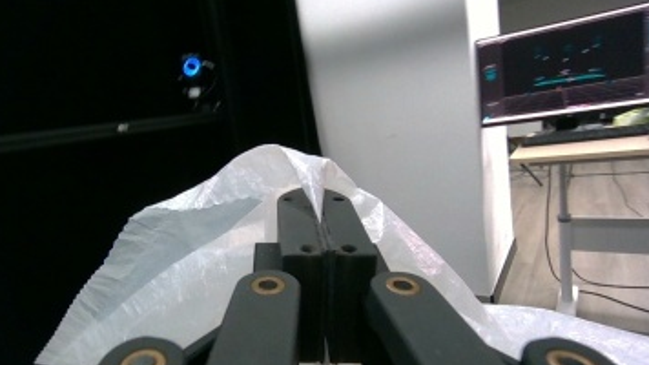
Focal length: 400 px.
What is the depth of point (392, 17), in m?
1.684
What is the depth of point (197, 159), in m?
1.546
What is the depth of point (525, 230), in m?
2.561
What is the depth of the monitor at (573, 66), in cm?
149.4
